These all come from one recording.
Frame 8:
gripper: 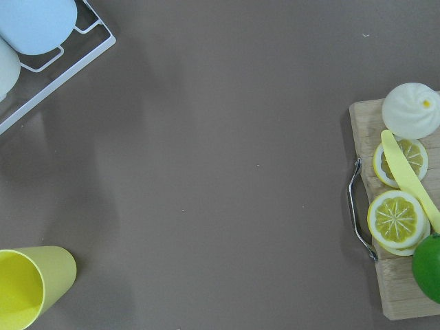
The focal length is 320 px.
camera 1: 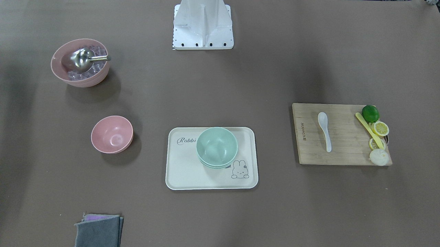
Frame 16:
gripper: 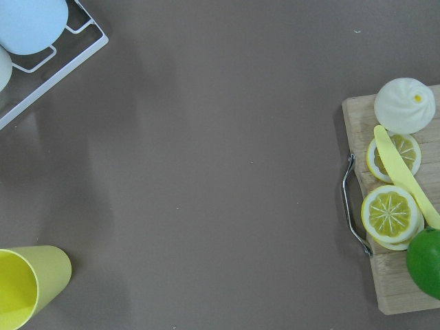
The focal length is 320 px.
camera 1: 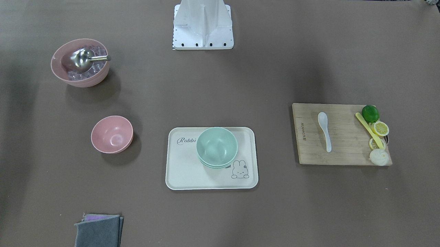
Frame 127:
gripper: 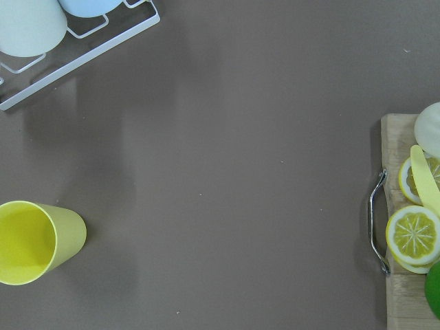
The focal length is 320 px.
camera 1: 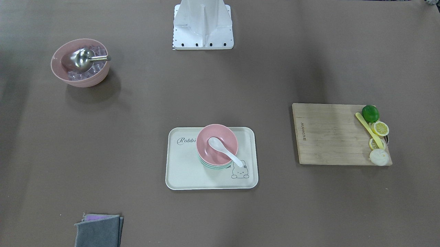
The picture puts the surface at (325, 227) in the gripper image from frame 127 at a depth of 36 cm.
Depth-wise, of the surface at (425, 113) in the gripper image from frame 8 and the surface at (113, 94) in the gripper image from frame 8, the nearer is the surface at (425, 113) in the gripper image from frame 8.
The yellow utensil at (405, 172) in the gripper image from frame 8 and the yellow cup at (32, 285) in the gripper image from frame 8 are 42 cm apart.
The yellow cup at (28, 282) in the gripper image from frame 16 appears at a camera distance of 36 cm.
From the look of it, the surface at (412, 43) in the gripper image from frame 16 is 37 cm from the camera.
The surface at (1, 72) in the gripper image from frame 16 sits 30 cm from the camera.
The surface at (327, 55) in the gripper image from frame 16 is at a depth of 38 cm.
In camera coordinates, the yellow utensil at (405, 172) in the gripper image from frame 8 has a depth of 34 cm.
